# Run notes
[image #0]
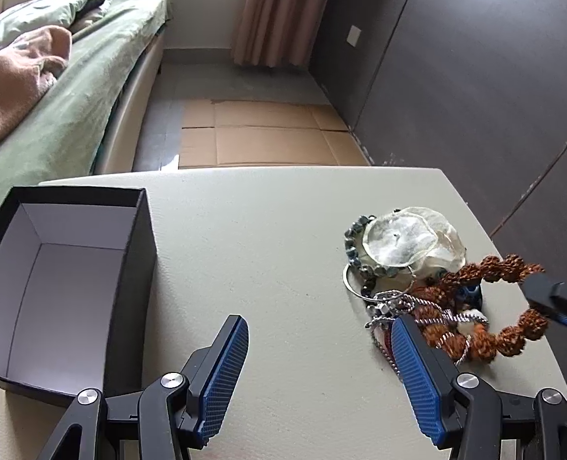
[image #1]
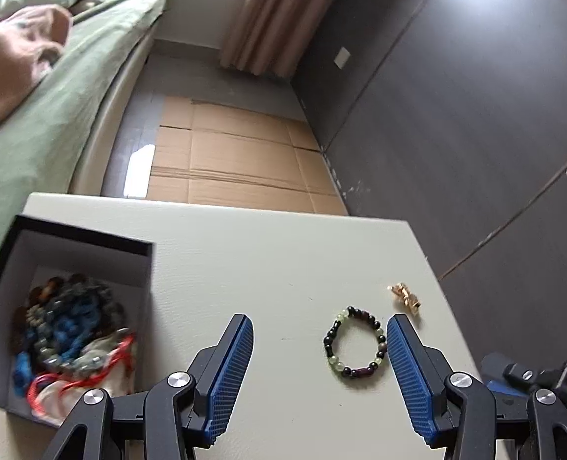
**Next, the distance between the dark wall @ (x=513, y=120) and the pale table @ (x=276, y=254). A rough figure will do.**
approx 64 centimeters

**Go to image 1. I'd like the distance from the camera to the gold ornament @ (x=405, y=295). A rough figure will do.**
29 centimeters, roughly.

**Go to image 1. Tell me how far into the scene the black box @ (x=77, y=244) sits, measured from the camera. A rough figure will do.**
Approximately 16 centimeters.

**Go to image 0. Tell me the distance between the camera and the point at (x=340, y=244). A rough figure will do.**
I'd say 23 centimeters.

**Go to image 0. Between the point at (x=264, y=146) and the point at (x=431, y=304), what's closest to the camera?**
It looks like the point at (x=431, y=304) is nearer.

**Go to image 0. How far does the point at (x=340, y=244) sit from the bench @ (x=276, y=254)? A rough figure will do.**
About 5 centimeters apart.

